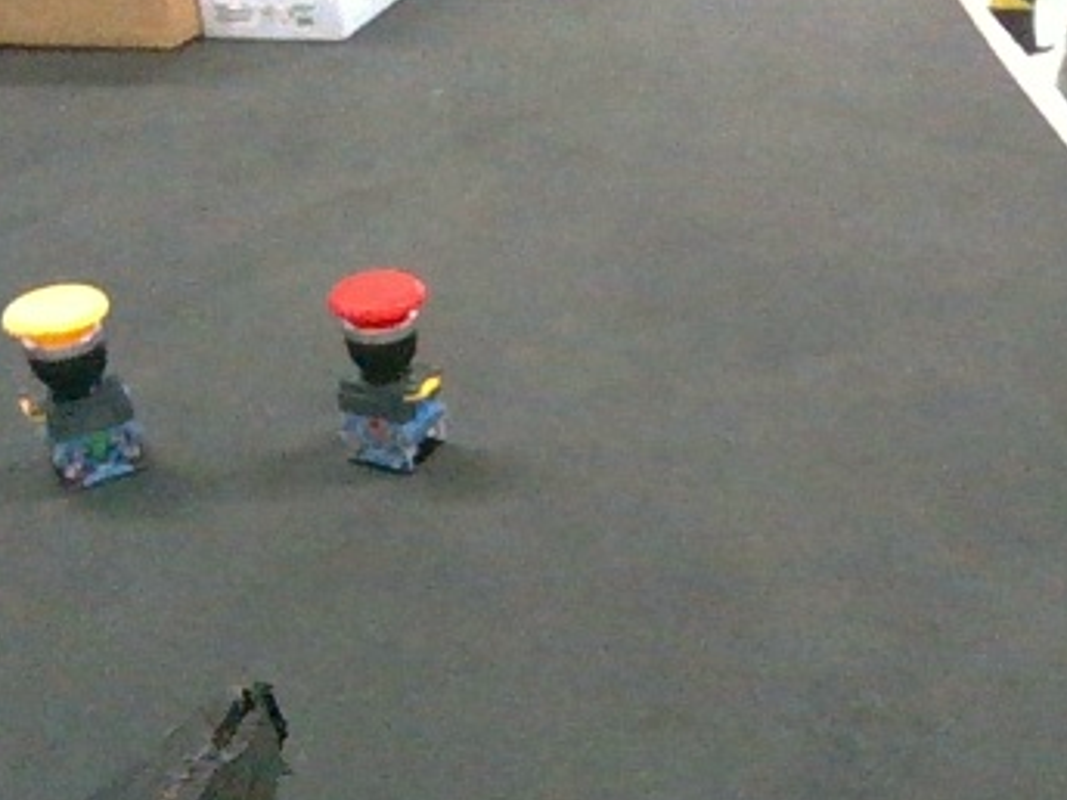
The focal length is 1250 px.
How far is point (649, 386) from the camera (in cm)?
60.8
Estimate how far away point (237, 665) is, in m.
0.427
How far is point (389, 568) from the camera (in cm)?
47.5
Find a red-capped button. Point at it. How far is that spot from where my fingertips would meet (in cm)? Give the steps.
Where the fingertips would meet: pixel (771, 728), depth ≈ 10.1 cm
Red-capped button: pixel (373, 299), depth ≈ 49.9 cm
Ahead = object depth - fingertip depth = 49.9 - 10.1 = 39.8 cm
Right of the fingertips ≈ -12.4 cm
Down from the fingertips ≈ -8.2 cm
Total distance = √(ahead² + right² + down²) = √(39.8² + (-12.4)² + (-8.2)²) = 42.5 cm
